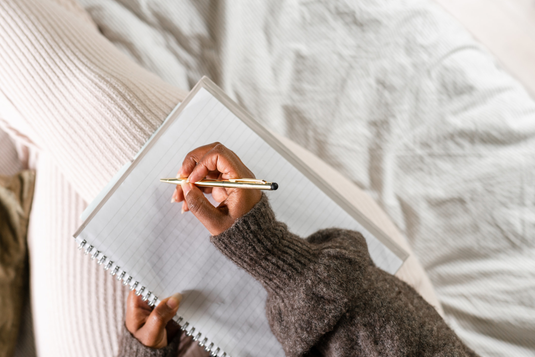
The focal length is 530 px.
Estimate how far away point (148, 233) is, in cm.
59.1
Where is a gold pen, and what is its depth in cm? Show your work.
Location: (226, 183)
Opposite edges: (161, 180), (277, 184)
Span in the image = √((277 − 161)² + (184 − 180)²) = 116 px
True span ≈ 11.1 cm
Distance from the camera = focal length × true span ÷ span in the image = 530 × 11.1 ÷ 116 = 50.7 cm
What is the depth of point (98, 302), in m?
0.715
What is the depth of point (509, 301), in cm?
81.1
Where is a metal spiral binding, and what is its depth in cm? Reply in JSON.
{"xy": [187, 328], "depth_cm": 61.1}
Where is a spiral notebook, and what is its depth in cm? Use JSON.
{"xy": [188, 249], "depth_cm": 60.4}
